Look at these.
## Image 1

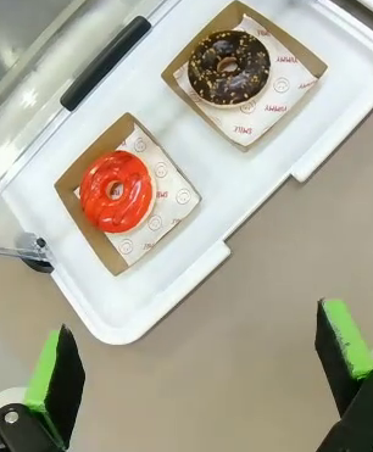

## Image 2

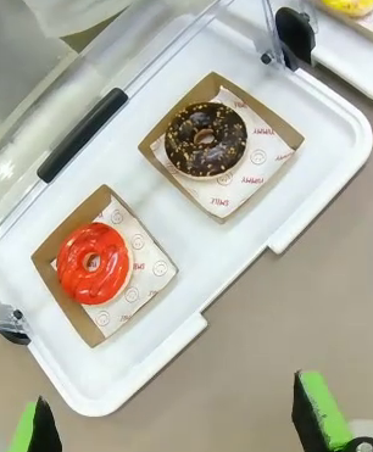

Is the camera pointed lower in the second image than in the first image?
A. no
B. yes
A. no
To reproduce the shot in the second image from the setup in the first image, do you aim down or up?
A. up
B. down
A. up
